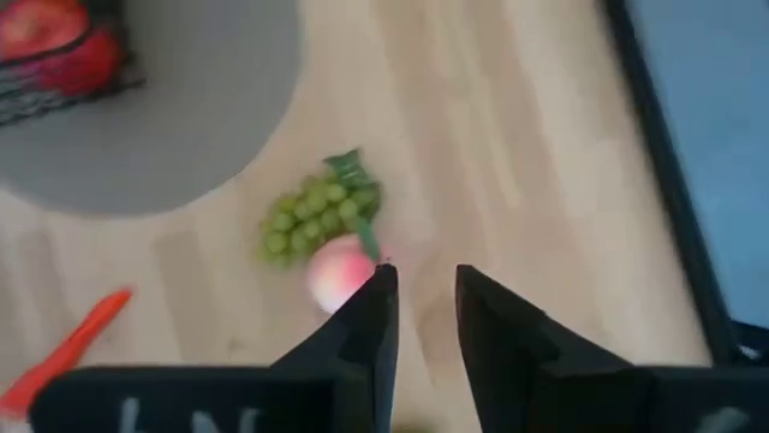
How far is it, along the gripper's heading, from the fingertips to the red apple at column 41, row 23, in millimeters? Around 268 mm forward.
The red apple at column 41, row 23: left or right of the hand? I'm going with left.
